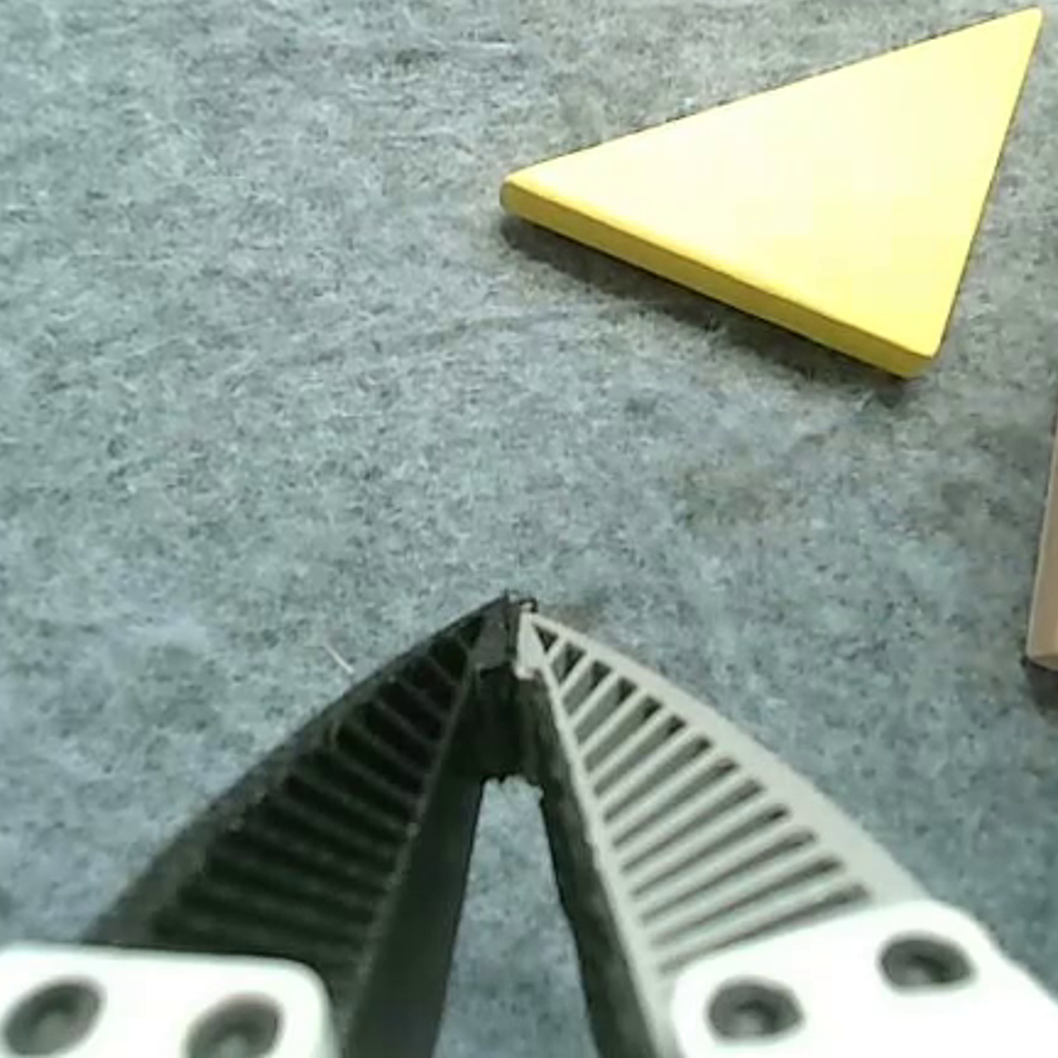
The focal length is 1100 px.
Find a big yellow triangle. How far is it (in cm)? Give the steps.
Location: (814, 202)
Endpoints: (766, 94), (848, 353)
Size in the image = √((848 - 766)² + (353 - 94)²) = 272 px
Actual size ≈ 4.2 cm
Distance = focal length × actual size / size in the image = 1100 × 4.2 / 272 = 17.0 cm
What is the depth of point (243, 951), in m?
0.081
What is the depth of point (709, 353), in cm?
16.7
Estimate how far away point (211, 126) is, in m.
0.168
